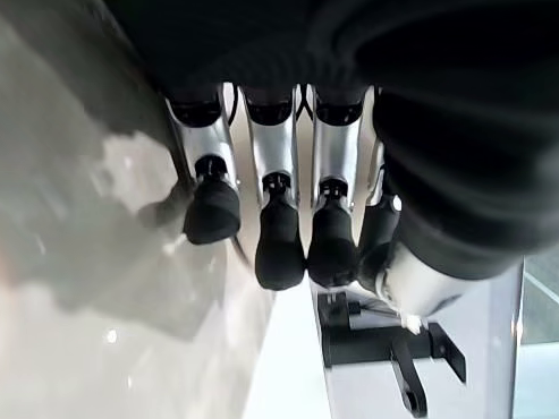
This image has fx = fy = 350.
How much farther point 247,361 is than point 481,251 from the camera: ten centimetres.
Point 288,207 appears at a camera distance of thirteen centimetres.
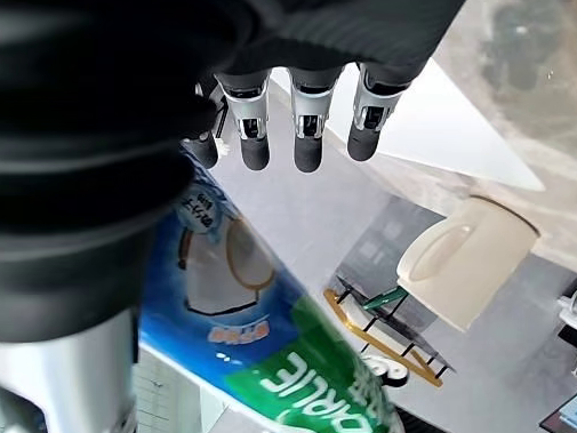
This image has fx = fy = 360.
How much farther point 278,160 is than point 103,279 from the camera: sixty-three centimetres.
Point 389,41 appears at a camera distance of nine centimetres.
